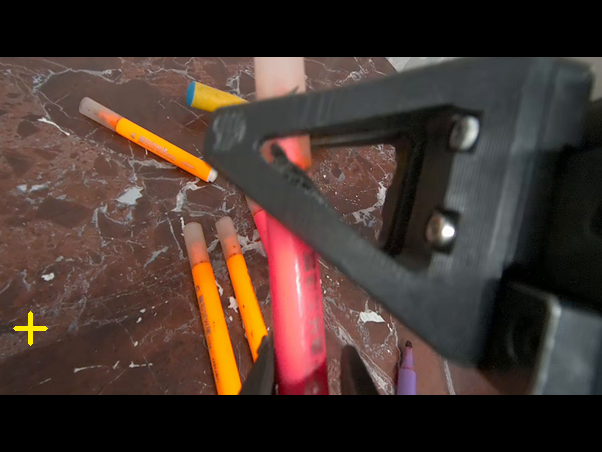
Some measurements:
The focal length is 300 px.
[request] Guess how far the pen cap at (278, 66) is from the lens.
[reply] 9.0 cm
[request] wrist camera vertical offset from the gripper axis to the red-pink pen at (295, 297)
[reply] up by 2.8 cm
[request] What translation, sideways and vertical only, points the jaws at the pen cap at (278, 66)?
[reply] left by 0.8 cm and up by 7.9 cm
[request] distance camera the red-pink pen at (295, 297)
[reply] 8.0 cm
